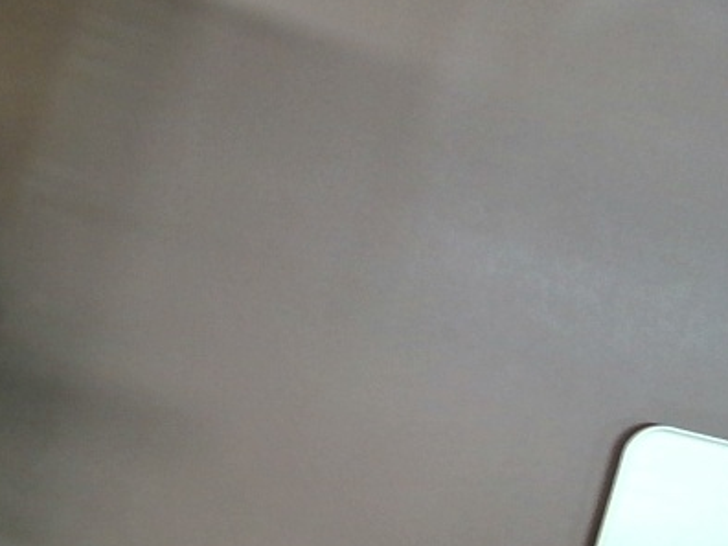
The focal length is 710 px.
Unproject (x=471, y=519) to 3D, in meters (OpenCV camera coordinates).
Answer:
(0.094, 0.216, 0.614)

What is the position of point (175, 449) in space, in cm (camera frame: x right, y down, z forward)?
(-16.0, 15.0, 58.7)

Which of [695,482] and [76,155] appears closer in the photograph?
[76,155]

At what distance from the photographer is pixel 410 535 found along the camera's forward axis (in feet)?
1.996

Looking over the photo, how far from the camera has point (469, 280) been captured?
61.2cm

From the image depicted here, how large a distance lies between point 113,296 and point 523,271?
345 millimetres

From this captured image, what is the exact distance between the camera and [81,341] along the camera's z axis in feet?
1.897

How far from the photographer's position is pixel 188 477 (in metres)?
0.589

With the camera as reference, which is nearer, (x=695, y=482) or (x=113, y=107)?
(x=113, y=107)

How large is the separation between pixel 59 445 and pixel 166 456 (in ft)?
0.297

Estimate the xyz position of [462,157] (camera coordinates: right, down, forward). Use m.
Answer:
(0.081, -0.095, 0.611)

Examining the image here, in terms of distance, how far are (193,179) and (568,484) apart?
415 millimetres

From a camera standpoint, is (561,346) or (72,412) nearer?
(72,412)

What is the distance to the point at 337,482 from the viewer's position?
601 mm

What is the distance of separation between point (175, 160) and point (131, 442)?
0.783 feet

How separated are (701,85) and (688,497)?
354 millimetres

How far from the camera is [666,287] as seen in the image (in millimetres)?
631

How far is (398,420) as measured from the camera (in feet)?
1.988

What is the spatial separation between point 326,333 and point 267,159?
6.01 inches

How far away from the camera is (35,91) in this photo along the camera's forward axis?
57.4 cm

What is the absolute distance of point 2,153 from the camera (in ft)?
1.871
